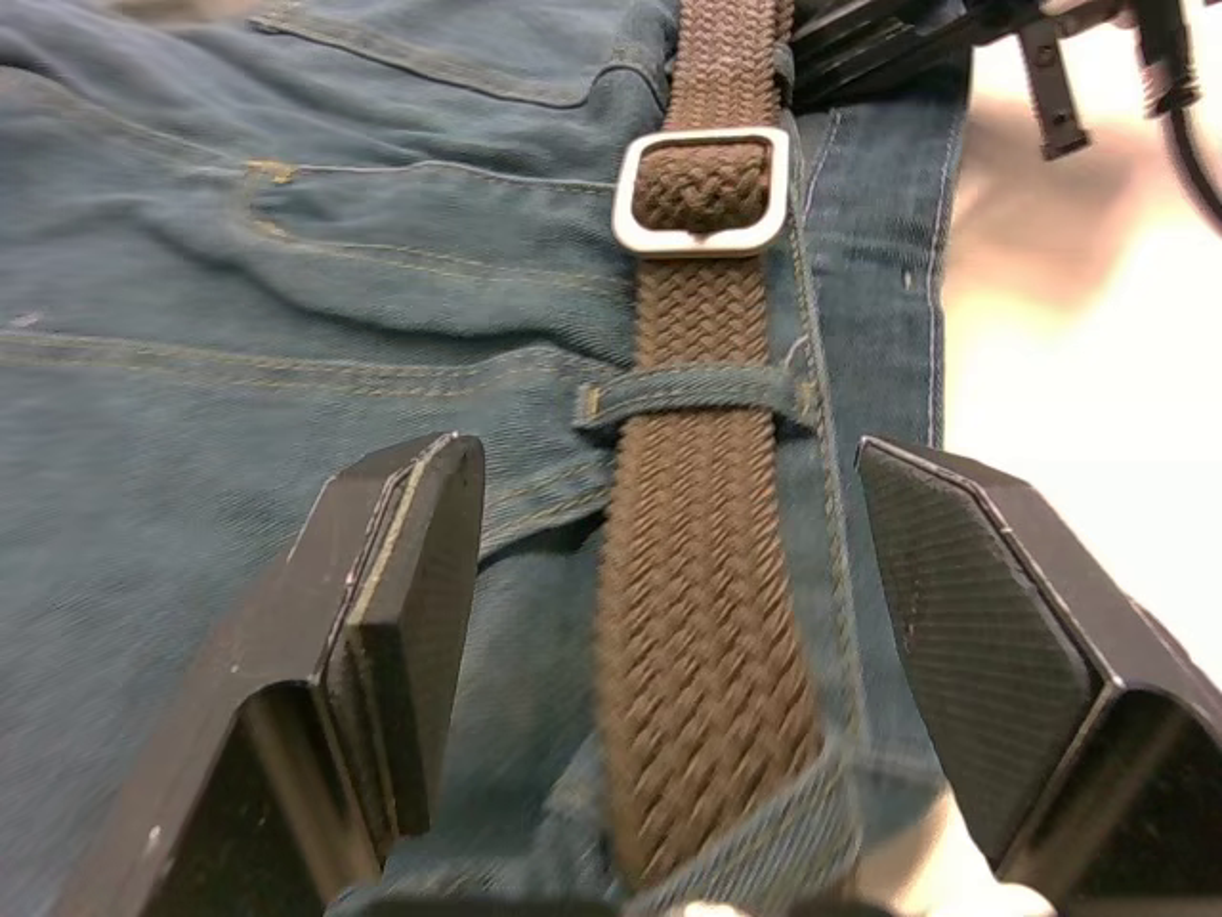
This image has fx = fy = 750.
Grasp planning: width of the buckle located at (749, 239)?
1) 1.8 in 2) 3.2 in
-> 1) 1.8 in
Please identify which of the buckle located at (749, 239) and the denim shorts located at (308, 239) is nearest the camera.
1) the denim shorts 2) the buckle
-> 2) the buckle
